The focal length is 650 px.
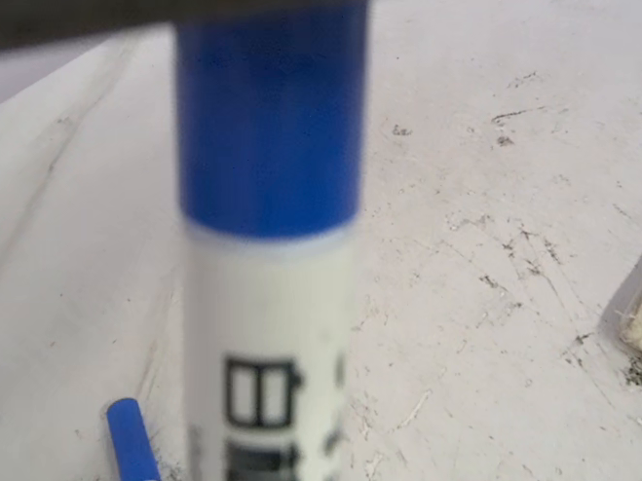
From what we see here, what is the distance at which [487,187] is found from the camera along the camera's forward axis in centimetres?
34.1

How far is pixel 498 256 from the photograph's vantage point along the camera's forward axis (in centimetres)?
31.2

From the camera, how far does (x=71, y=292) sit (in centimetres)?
30.2

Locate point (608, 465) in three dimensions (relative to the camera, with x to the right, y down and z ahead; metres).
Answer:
(0.100, 0.074, 0.248)

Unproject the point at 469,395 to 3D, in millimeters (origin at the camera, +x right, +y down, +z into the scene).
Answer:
(56, 56, 267)

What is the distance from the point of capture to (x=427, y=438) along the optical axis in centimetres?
25.5

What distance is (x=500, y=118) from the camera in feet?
1.24

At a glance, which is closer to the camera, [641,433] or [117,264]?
[641,433]

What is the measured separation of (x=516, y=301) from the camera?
0.29 meters

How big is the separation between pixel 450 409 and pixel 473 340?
1.29 inches

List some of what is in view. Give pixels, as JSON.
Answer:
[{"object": "blue cap", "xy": [267, 124]}, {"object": "held pen", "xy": [259, 426]}]

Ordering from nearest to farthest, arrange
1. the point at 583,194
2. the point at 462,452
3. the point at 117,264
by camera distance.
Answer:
the point at 462,452
the point at 117,264
the point at 583,194

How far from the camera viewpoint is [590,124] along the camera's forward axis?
1.223 ft

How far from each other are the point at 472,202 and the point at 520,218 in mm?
24

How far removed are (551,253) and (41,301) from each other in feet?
0.78

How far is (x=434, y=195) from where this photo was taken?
1.113 ft

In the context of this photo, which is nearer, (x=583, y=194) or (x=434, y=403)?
(x=434, y=403)

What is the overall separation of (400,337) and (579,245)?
0.10 metres
